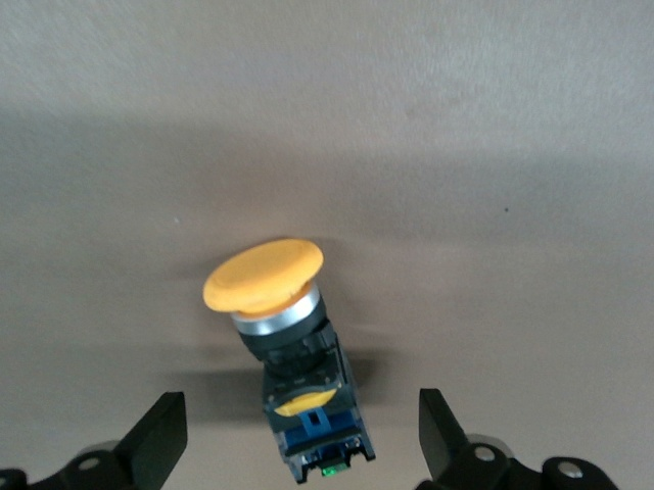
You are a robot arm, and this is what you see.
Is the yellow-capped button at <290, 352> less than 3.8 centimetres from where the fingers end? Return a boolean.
False
